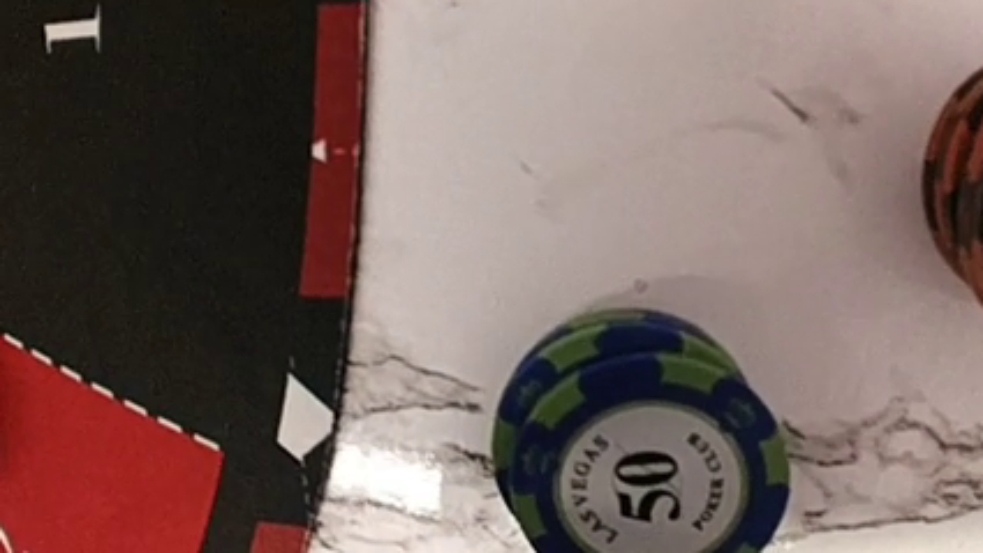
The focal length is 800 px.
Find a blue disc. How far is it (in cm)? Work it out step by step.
Pixel: (653, 463)
Opposite edges: (510, 477), (787, 477)
Size in pixels = 787 − 510 = 277 px
Physical size ≈ 3.9 cm
Depth = focal length × physical size ÷ size in pixels = 800 × 3.9 ÷ 277 = 11.3 cm
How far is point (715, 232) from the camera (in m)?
0.116
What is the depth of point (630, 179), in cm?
11.5
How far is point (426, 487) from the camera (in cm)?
12.3
